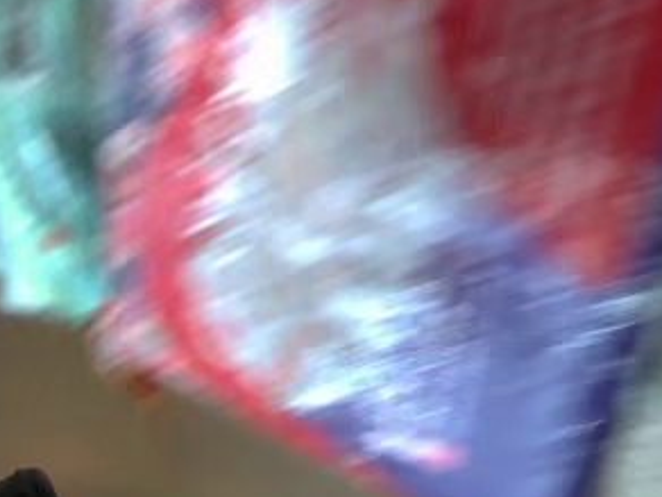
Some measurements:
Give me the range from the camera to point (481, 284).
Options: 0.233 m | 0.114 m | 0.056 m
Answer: 0.114 m
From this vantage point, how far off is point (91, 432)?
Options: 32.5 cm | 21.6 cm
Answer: 32.5 cm
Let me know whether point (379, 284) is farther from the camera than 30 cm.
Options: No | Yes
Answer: No
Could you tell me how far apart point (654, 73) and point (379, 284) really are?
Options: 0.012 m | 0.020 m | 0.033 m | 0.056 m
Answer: 0.056 m
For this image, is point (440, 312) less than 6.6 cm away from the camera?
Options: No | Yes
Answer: No
